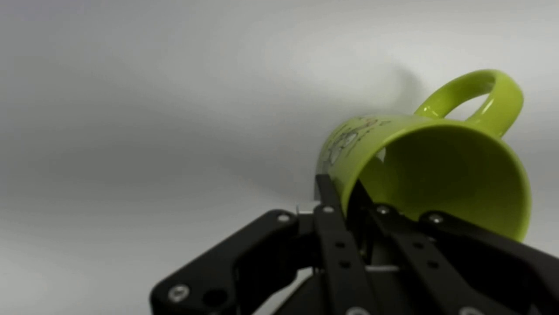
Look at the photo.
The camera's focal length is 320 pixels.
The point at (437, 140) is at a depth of 19.0 cm.
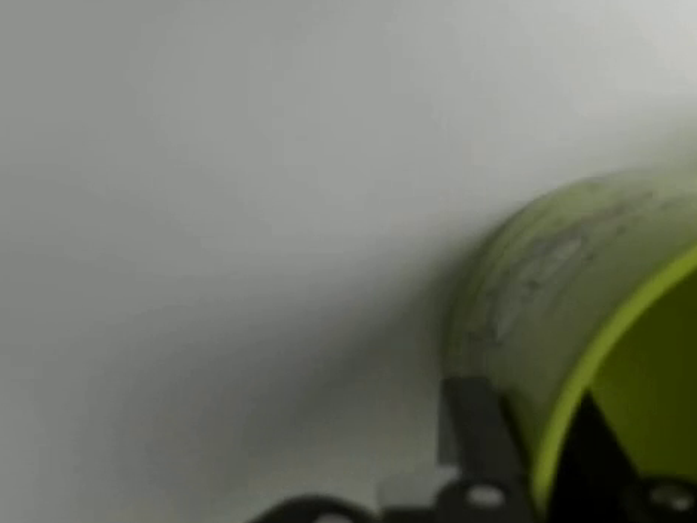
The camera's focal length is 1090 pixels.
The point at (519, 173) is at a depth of 22.7 cm.
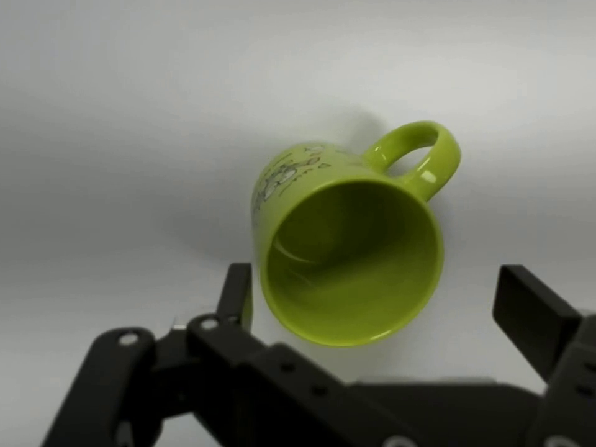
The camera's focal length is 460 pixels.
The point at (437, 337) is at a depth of 34.7 cm.
